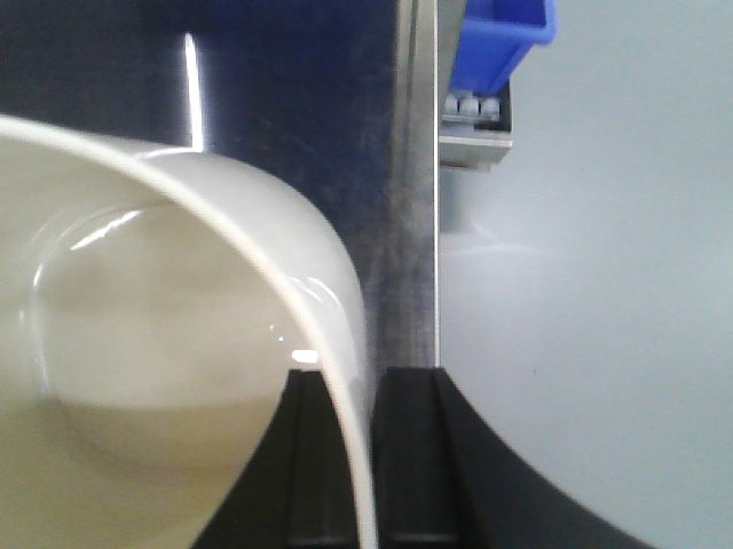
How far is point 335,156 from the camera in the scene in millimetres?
299

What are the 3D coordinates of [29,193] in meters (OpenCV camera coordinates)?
(-0.084, -0.016, 0.143)

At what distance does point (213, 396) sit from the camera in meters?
0.17

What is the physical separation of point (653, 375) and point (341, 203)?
941 millimetres

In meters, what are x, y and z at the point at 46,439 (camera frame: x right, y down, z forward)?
(-0.093, 0.054, 0.166)

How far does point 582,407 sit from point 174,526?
981 mm

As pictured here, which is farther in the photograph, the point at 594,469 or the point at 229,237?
the point at 594,469

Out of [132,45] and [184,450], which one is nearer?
[184,450]

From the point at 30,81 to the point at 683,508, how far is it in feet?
3.65

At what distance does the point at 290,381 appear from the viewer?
0.10m

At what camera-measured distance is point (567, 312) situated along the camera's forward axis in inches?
41.83

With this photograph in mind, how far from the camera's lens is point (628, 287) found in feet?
3.53

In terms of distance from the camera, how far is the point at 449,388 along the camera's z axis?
0.10 metres

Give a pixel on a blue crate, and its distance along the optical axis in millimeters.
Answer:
(498,47), 828 millimeters

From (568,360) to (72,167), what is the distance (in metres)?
1.02

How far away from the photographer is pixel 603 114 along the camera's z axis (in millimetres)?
1195

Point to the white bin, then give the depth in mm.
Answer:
[162,344], 176 mm

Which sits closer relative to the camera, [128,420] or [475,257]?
[128,420]

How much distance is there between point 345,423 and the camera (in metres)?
0.08
